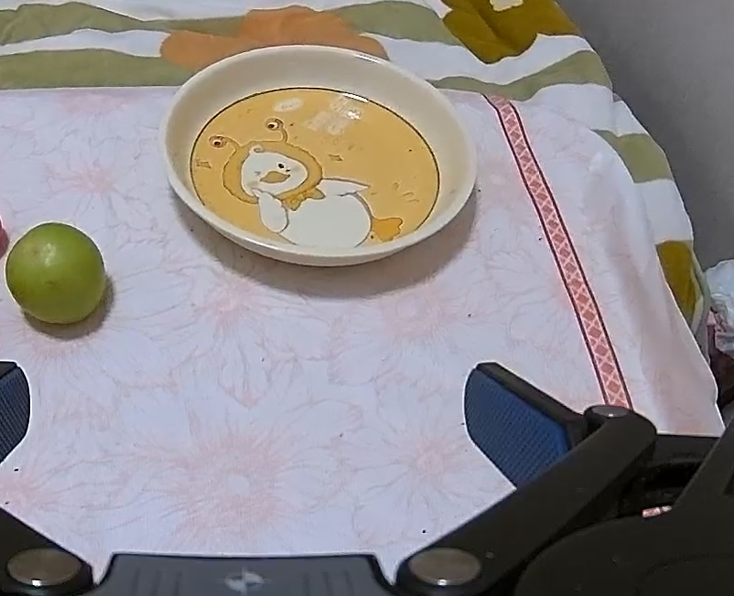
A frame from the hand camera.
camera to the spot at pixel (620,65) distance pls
1161 millimetres
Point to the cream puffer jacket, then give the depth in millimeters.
not in frame
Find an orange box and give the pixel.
can't see any orange box
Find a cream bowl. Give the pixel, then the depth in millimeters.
(319,154), 445 millimetres
